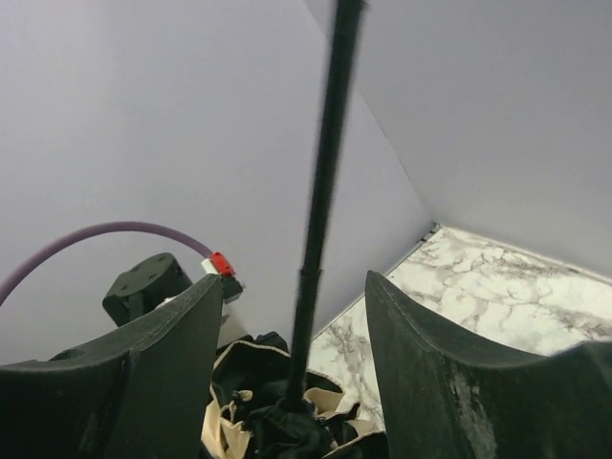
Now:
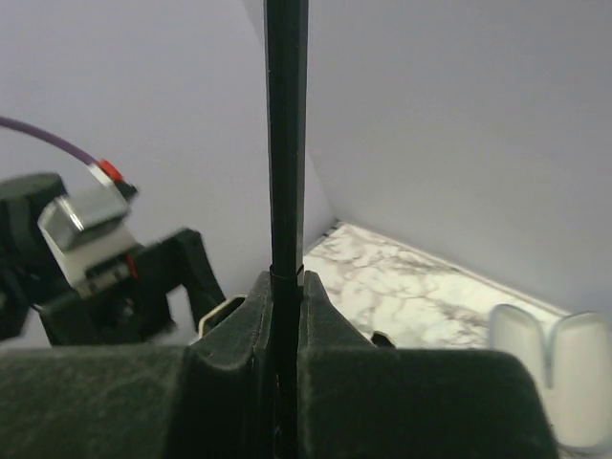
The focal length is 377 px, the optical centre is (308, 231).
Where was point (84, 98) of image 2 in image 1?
[191, 139]
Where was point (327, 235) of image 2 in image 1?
[425, 240]
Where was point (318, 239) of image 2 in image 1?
[416, 245]
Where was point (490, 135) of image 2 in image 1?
[596, 120]
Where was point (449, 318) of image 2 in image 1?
[568, 327]
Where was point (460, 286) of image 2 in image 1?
[580, 289]
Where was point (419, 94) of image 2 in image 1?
[506, 87]
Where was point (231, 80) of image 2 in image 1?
[315, 101]
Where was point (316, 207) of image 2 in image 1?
[410, 213]
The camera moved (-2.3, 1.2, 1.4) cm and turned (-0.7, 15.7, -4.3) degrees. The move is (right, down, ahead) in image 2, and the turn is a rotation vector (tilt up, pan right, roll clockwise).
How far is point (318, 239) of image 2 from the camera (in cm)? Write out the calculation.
Match in image 1: (416, 245)
Lens distortion: small
With the camera's turn undone = (416, 245) rotated by (0.7, -15.7, 4.3) degrees = (309, 244)
Disparity in x = 309 - 318 = -9 px, too small to triangulate
Estimated depth ≈ 93.9 cm
